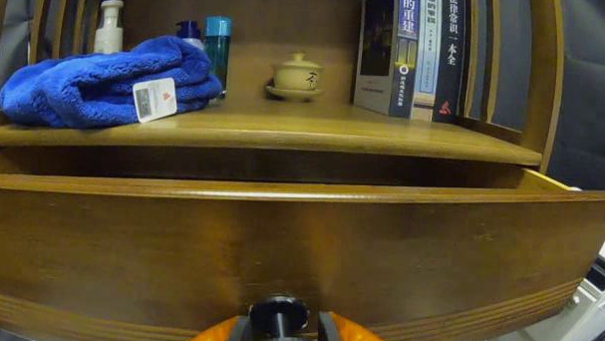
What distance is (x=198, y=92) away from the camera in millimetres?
354

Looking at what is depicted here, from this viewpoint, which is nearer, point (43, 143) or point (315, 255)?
point (315, 255)

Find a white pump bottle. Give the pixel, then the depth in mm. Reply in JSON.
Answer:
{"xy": [109, 26], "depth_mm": 419}

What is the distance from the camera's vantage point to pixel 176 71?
312 mm

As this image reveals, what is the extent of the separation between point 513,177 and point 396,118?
213mm

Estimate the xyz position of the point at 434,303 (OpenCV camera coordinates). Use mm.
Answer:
(74, 83, 156)

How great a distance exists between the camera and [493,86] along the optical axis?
415mm

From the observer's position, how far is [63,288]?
0.403ft

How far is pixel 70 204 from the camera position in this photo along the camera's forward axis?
11.3 cm

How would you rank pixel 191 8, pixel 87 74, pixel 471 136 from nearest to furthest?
pixel 87 74, pixel 471 136, pixel 191 8

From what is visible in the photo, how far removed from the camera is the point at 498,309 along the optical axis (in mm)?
169

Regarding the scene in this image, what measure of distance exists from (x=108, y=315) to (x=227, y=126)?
0.640 ft

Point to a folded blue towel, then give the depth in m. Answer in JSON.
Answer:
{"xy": [103, 84], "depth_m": 0.229}

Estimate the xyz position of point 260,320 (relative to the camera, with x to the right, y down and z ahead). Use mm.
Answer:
(-18, 77, 131)

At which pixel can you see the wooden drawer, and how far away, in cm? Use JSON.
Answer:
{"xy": [258, 248], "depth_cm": 13.0}

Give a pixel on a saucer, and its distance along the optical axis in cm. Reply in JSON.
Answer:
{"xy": [293, 95], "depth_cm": 57.2}

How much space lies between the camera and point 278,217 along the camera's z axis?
127 mm

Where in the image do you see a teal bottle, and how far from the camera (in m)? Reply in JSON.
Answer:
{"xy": [217, 47], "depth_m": 0.510}

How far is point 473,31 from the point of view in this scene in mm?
439

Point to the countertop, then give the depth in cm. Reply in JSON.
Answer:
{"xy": [287, 134], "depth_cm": 26.5}

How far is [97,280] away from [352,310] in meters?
0.13

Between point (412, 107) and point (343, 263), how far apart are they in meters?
0.43

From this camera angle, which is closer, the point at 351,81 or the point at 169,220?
the point at 169,220
